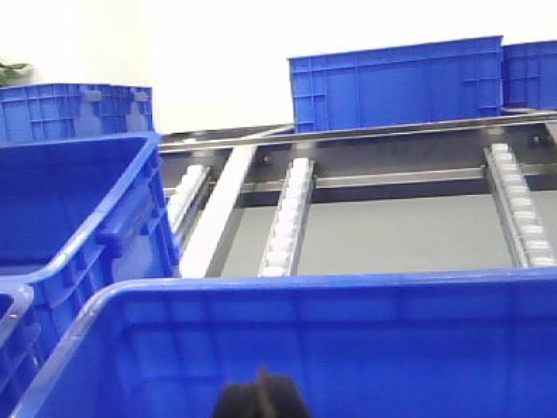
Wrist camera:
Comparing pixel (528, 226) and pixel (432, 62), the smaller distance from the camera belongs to pixel (528, 226).
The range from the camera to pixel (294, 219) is 35.6 in.
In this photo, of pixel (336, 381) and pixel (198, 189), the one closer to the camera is pixel (336, 381).
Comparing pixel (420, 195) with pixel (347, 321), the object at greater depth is pixel (420, 195).
